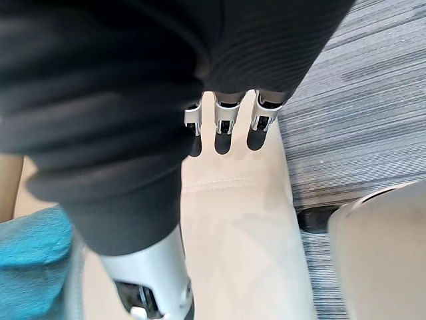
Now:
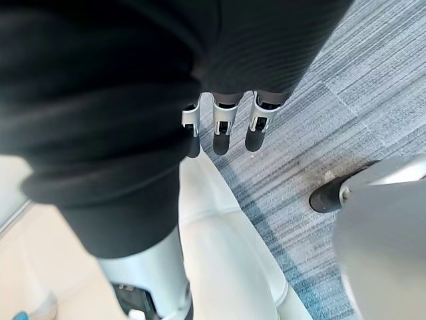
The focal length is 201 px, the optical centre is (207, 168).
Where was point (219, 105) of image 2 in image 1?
on the gripper
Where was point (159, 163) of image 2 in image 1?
on the gripper
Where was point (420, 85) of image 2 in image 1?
out of view
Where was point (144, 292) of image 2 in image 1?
on the gripper
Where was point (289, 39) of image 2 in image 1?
on the gripper
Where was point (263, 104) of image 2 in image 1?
on the gripper
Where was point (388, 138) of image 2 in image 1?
out of view
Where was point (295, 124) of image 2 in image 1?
[373, 151]
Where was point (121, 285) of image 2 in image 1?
on the gripper
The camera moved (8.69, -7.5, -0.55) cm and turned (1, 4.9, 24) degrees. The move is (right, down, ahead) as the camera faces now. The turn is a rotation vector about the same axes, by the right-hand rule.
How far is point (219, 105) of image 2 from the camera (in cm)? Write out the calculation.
Same point in image 1: it moves with the camera, so can't triangulate
Depth by eye ≈ 14.6 cm
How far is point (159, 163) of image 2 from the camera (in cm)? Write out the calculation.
Same point in image 1: it moves with the camera, so can't triangulate
Depth by eye ≈ 6.0 cm
